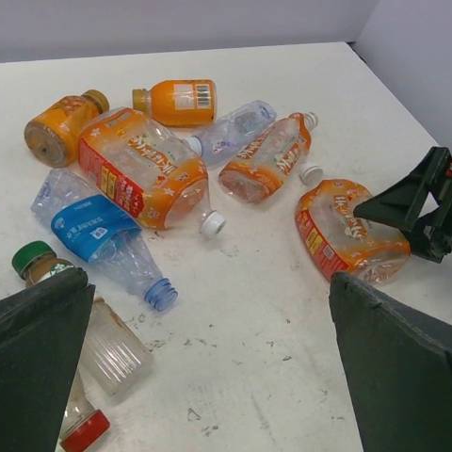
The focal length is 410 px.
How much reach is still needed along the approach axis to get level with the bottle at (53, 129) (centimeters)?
30.5
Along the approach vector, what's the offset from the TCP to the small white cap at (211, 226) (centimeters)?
22.0
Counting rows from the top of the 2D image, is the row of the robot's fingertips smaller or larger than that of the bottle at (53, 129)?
larger
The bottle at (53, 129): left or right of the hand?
left
